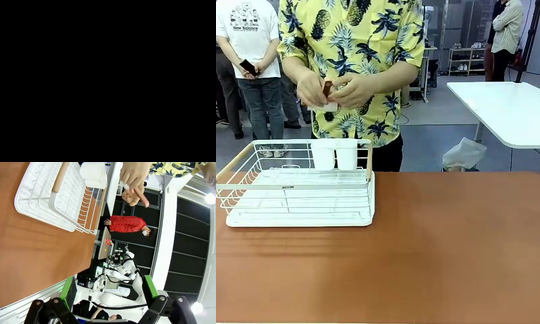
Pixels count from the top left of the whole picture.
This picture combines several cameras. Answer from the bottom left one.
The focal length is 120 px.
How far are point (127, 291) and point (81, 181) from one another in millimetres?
3682

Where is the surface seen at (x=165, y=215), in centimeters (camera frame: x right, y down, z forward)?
(223.3, -114.4, 432.2)

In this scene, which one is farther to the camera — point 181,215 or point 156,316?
point 181,215

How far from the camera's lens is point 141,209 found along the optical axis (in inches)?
196.98

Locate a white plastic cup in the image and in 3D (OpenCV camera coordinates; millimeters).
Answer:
(93, 173), at (-60, -301, 455)

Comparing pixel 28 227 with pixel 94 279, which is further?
pixel 94 279

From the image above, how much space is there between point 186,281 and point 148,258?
73.45 inches

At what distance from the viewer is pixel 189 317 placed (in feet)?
0.280

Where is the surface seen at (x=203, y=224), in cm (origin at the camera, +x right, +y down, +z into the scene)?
(417.8, -89.9, 412.3)

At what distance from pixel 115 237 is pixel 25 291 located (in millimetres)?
4699

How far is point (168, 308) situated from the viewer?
0.371 feet

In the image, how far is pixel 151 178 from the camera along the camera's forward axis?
4846mm

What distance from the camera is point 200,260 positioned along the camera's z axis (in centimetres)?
401.9

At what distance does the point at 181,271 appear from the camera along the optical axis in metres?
4.178

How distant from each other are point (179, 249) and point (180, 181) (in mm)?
2628

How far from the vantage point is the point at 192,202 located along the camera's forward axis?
431.4 cm

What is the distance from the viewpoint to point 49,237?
43.7 centimetres

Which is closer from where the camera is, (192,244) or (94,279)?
(94,279)
